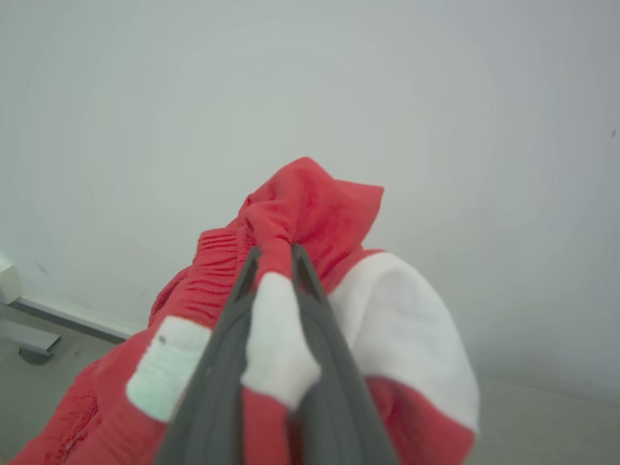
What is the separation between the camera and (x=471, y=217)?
1.314 feet

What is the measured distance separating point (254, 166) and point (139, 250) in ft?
0.90

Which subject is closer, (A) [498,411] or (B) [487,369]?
(A) [498,411]

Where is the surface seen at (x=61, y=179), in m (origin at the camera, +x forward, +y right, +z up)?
(0.484, -0.426, 0.092)

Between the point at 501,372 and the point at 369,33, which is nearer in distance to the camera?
the point at 369,33

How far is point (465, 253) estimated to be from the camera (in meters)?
0.42

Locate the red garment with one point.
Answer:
[309, 201]

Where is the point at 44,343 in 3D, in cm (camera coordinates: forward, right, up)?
(58.2, -56.8, -23.8)

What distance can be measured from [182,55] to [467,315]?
0.51 metres

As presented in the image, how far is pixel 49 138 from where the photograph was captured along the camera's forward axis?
455 mm

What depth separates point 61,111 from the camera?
1.423 feet

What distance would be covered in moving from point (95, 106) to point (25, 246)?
1.253 ft

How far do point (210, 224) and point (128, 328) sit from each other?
35.8 centimetres

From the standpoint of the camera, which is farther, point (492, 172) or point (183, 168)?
point (183, 168)

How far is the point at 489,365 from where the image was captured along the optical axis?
48.4cm

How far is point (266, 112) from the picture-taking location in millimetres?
388

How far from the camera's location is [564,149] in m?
0.35

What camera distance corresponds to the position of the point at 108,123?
0.43m
